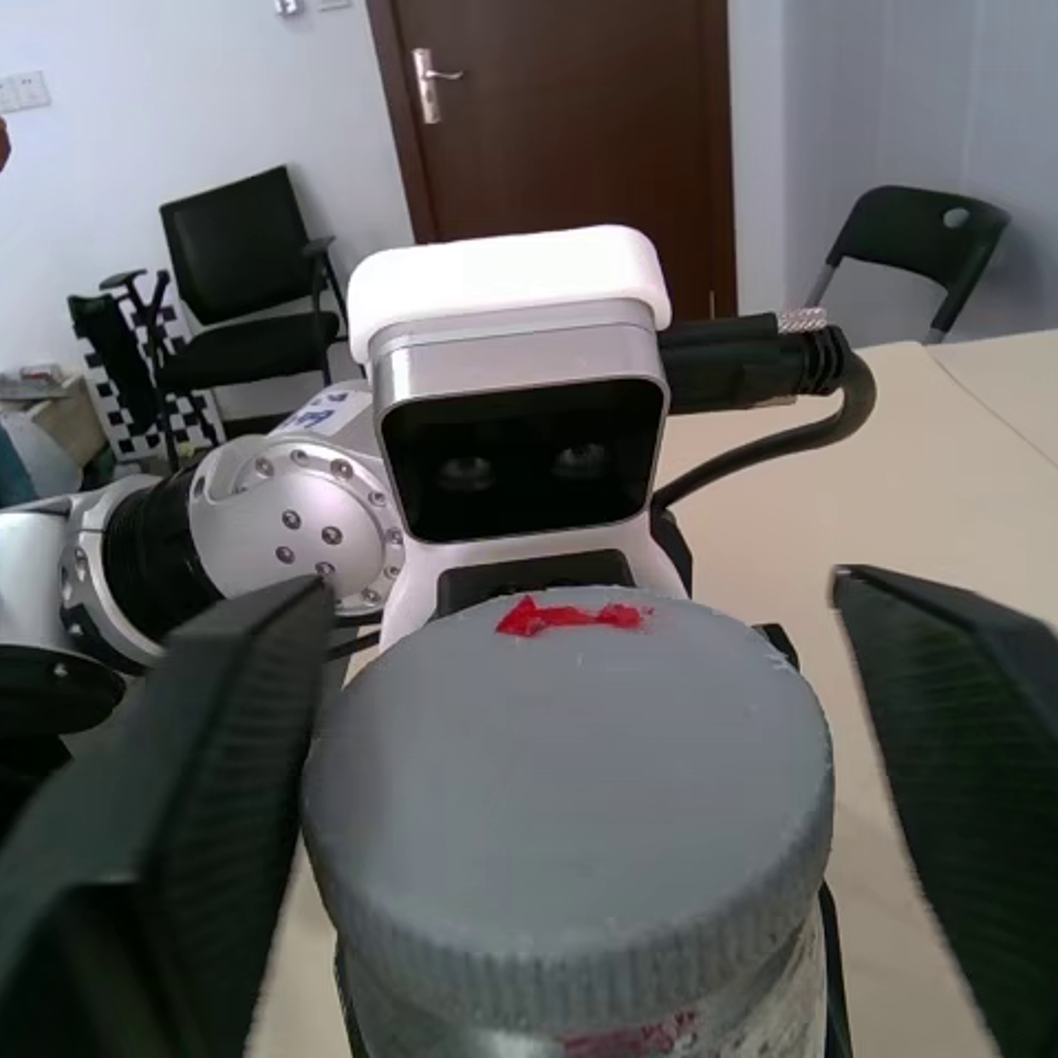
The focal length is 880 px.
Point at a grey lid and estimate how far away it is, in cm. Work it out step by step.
Pixel: (569, 825)
Edge pixels: (305, 808), (829, 808)
Size in the image = 829 − 305 = 524 px
True size ≈ 4.6 cm
Distance from the camera = focal length × true size / size in the image = 880 × 4.6 / 524 = 7.7 cm
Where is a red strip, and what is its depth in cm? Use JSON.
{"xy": [530, 618], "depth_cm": 10.0}
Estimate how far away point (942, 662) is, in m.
0.079
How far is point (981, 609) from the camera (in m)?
0.080
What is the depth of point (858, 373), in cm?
15.2
